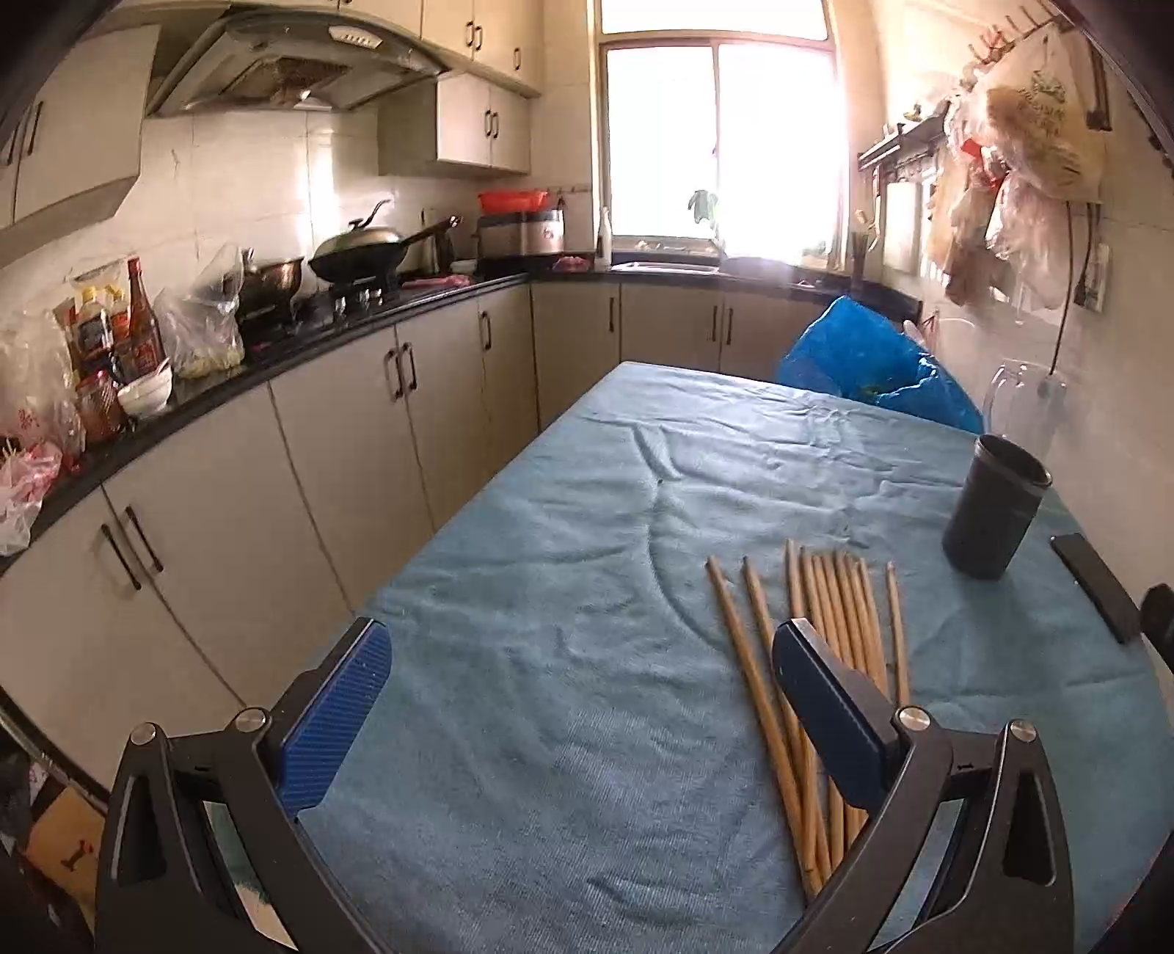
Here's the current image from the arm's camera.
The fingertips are 106 mm off the table.
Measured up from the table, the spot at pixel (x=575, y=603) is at 0 mm.
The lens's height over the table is 206 mm.
